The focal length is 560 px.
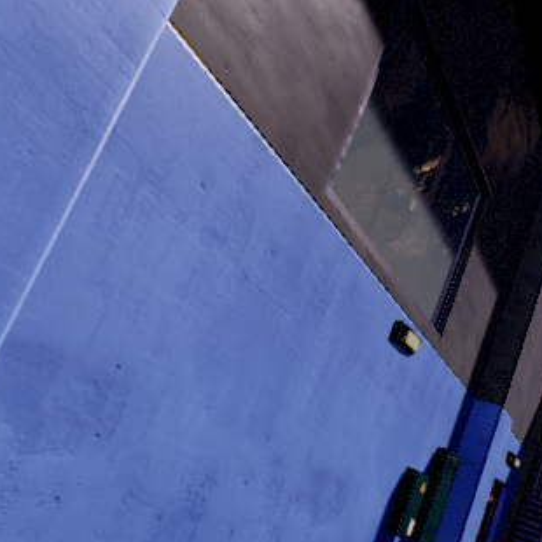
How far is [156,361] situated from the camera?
164 inches

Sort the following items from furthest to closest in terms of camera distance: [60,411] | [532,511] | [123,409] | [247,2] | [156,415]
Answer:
[532,511] → [247,2] → [156,415] → [123,409] → [60,411]

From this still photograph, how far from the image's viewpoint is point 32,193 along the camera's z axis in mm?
2788

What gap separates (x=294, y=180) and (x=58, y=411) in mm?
2895

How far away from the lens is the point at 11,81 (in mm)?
2669

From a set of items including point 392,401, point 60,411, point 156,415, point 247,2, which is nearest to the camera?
point 60,411

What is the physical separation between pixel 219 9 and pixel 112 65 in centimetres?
154

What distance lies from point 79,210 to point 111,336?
2.88 ft

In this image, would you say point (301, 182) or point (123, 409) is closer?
point (123, 409)

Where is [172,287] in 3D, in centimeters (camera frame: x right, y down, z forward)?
(-75, 14, 422)

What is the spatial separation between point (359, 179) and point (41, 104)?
4.13 m

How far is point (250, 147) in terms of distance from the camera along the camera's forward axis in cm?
473

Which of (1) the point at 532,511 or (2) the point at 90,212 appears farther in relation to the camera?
(1) the point at 532,511

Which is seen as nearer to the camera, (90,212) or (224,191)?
(90,212)

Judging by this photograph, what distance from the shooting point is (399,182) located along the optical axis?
7.09 m

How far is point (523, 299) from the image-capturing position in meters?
10.7

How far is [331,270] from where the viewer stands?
19.4 feet

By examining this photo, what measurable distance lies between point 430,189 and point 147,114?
4.94 m

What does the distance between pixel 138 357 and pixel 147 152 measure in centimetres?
144

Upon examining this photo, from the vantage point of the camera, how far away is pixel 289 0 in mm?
4896

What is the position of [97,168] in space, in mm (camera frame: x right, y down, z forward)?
(-1108, -633, 3628)

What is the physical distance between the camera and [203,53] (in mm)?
4228

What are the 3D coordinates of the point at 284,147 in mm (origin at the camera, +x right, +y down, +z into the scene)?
(110, -1054, 5062)
